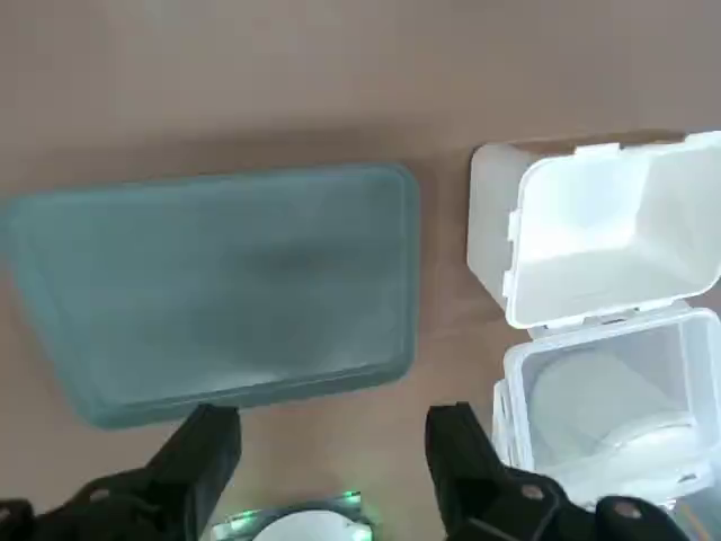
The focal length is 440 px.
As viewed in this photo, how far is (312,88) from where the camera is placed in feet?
1.166

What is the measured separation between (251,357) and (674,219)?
45.1 centimetres

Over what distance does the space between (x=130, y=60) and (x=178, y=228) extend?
13.2cm

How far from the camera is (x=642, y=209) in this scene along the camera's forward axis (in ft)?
1.527

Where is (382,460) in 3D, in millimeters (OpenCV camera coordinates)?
(24, 245, 574)

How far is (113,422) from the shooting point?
0.444m

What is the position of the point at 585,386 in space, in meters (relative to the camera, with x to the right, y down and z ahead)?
(0.256, 0.128, 0.501)

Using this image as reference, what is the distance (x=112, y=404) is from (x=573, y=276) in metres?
0.488

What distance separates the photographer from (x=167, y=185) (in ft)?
1.183

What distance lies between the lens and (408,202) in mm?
410

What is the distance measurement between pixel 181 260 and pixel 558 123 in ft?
1.231

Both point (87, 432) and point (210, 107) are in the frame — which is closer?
point (210, 107)

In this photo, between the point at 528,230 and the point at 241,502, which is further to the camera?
the point at 241,502

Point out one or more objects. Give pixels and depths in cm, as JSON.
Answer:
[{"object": "lid", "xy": [615, 396], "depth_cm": 47.5}]

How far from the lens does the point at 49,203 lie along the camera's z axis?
0.346m

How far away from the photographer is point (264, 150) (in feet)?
1.209

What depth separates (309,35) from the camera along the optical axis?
1.109ft
